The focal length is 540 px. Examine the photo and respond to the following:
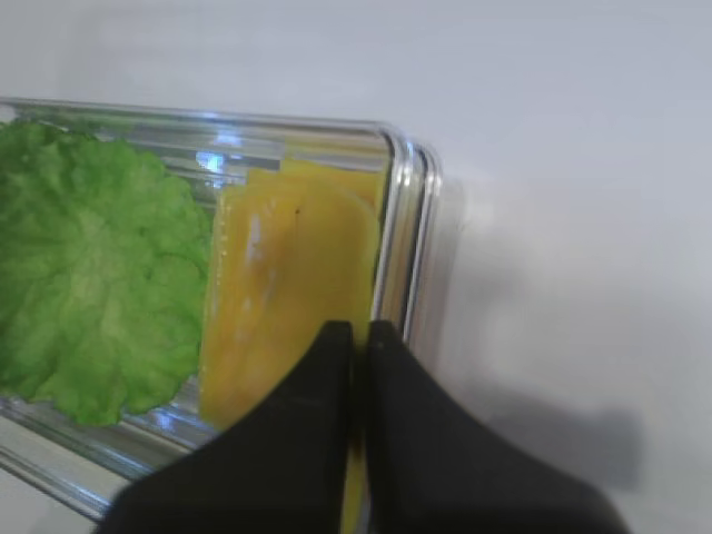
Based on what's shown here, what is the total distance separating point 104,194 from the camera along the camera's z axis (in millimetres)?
226

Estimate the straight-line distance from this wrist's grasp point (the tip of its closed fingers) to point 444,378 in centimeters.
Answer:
8.5

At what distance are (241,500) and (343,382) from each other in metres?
0.044

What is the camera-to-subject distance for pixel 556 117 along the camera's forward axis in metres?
0.182

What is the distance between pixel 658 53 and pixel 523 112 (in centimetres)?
4.2

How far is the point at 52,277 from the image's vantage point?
9.13 inches

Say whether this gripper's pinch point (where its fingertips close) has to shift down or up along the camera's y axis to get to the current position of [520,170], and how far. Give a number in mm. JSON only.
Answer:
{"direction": "up", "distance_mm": 52}

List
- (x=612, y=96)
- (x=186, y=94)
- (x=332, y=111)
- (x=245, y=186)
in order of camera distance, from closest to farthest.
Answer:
(x=612, y=96) < (x=245, y=186) < (x=332, y=111) < (x=186, y=94)

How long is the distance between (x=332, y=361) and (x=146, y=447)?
0.164 metres

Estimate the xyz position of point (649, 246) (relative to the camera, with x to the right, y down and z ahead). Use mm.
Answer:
(90, -1, 169)

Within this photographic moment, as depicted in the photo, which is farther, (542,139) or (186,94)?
(186,94)

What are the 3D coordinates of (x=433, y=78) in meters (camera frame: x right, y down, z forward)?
(0.027, -0.063, 0.201)

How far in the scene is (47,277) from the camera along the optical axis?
0.759ft

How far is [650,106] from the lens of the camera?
16.9 cm

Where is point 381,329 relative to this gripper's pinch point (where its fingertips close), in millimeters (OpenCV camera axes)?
(5, -9, -10)

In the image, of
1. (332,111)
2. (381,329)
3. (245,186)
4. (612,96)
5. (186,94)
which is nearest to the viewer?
(381,329)

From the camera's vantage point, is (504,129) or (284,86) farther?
(284,86)

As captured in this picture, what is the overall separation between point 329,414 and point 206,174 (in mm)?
155

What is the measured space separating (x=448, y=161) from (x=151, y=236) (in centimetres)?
12.0

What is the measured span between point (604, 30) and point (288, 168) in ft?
0.369

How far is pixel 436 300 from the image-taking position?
0.200 metres

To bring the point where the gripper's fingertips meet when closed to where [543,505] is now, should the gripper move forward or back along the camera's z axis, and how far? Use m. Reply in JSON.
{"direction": "back", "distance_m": 0.071}

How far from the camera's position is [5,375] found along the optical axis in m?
0.230

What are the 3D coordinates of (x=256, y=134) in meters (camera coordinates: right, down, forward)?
(-0.041, -0.047, 0.218)

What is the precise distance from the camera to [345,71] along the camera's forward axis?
0.714 ft

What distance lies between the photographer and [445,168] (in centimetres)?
19.8

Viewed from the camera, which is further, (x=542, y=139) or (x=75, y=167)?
(x=75, y=167)
